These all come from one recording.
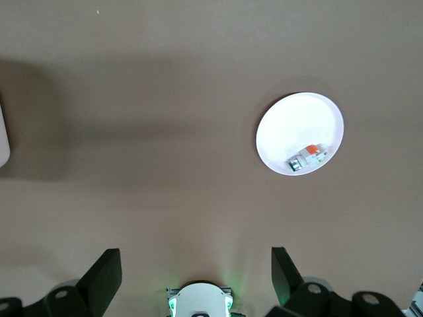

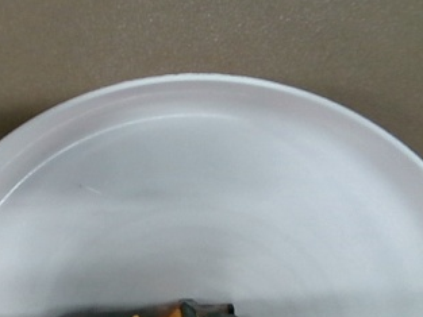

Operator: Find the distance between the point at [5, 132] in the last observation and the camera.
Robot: around 16.1 cm
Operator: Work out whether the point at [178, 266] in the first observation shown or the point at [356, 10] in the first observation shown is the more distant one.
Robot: the point at [178, 266] in the first observation shown
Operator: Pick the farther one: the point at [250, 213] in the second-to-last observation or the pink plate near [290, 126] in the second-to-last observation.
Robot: the point at [250, 213] in the second-to-last observation
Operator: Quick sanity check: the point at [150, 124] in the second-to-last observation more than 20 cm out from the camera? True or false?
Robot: true
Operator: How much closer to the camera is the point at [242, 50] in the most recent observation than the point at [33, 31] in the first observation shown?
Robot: 28.8 cm
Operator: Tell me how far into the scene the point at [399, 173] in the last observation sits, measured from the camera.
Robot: around 16.1 cm
